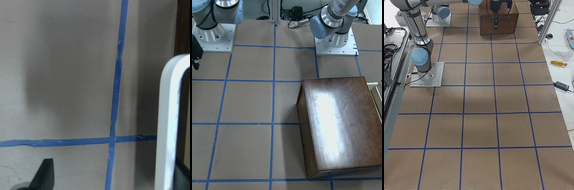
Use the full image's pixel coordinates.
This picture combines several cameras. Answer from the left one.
In the end effector's frame, what's the up/down move from the current aim to the white handle located at (168, 119)?
3.9 cm up
lateral offset of the white handle located at (168, 119) from the gripper fingers?
4.8 cm right
